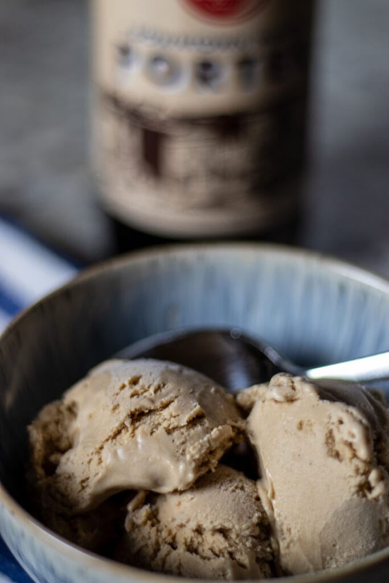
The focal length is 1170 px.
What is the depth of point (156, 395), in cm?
30.9
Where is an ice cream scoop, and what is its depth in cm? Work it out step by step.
Position in the image: (130, 432)
Endpoints: (32, 464), (234, 403)
Apparent span = √((234 − 32)² + (464 − 403)²) = 211 px
Actual span ≈ 5.5 cm
Distance = focal length × actual span / apparent span = 1170 × 5.5 / 211 = 30.5 cm
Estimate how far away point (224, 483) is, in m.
0.299
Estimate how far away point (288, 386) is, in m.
0.301
